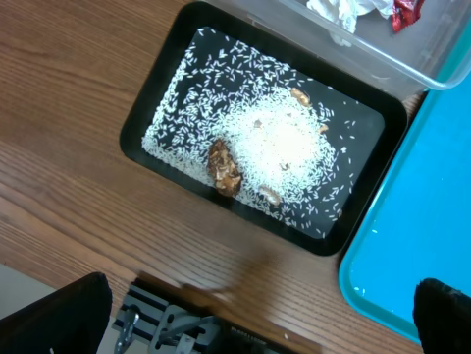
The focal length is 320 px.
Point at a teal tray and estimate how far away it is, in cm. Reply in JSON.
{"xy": [469, 225], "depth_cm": 37.0}
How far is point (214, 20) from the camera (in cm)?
35.5
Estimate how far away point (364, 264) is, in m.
0.377
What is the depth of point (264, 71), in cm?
37.2
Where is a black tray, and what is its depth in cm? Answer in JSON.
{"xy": [200, 15], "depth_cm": 35.2}
